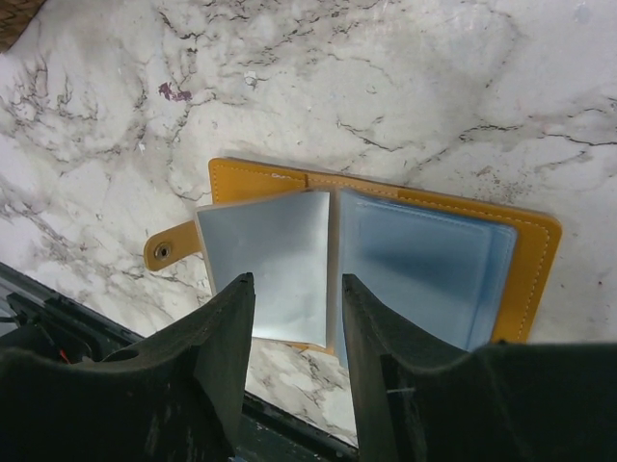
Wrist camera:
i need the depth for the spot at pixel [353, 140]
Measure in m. It's about 0.159m away.
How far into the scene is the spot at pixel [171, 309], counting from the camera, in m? That's 0.294m.
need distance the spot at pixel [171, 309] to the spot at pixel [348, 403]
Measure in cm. It comes to 15.5cm.
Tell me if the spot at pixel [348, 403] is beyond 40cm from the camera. no
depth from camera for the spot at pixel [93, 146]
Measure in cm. Maybe 26.5cm.
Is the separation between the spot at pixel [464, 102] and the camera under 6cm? no
